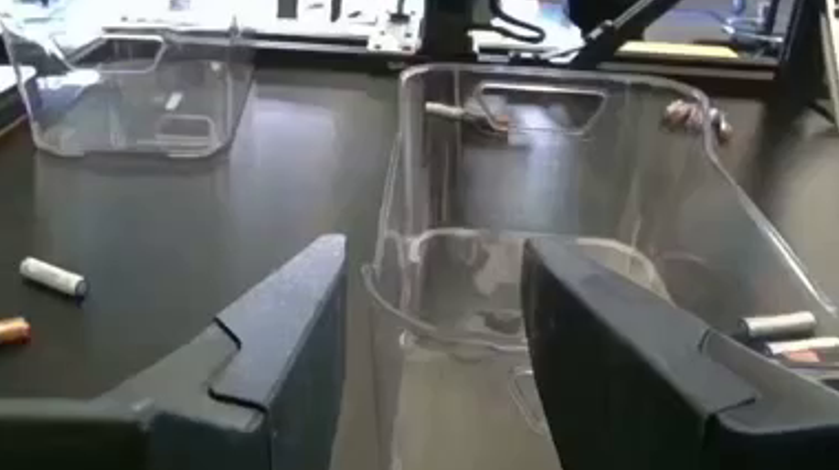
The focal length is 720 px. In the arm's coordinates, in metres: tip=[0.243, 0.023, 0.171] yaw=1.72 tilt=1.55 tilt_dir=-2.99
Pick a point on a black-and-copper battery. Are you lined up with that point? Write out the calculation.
Black-and-copper battery: pixel (5, 332)
Where the gripper would land if it went straight down: below the image
Offset right in the image ≈ -0.184 m
Offset up in the image ≈ 0.184 m
Image right, in the arm's axes = (cos(yaw), sin(yaw)) = (cos(1.72), sin(1.72)) = (-0.149, 0.989)
Image up, in the arm's axes = (-sin(yaw), cos(yaw)) = (-0.989, -0.149)
Move = offset right × image right + offset up × image up = -0.184 × (-0.149, 0.989) + 0.184 × (-0.989, -0.149) = (-0.155, -0.209) m
Goal = tip + move = (0.243, 0.023) + (-0.155, -0.209) = (0.088, -0.186) m
Length of the move = √((-0.155)² + (-0.209)²) = 0.260 m
Lined up (within 0.02 m)? 0.260 ≥ 0.02, so no
